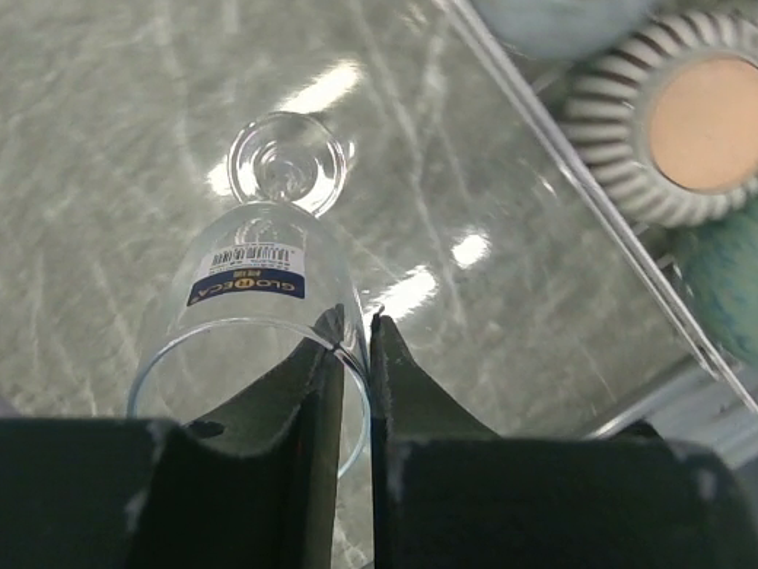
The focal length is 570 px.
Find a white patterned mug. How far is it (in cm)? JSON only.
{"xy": [678, 123], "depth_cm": 24.8}
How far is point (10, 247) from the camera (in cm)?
39.7
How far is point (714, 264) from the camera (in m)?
0.28
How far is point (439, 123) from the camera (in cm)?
37.1
